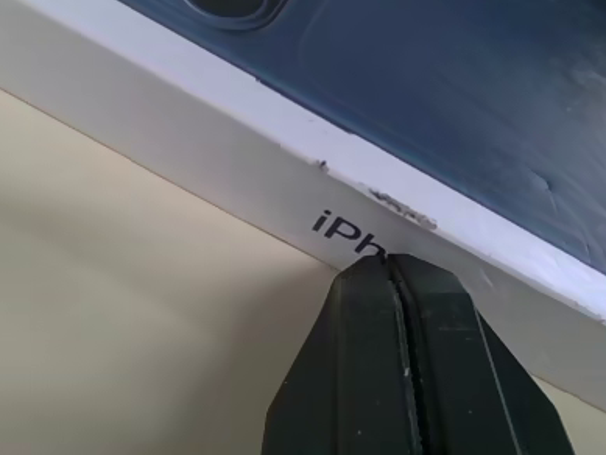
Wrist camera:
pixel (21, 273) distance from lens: 9.1 centimetres.
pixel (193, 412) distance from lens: 8.9 centimetres.
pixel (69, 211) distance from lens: 9.8 centimetres.
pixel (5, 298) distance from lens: 8.9 centimetres.
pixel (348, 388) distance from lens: 6.3 centimetres.
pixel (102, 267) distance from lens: 9.5 centimetres.
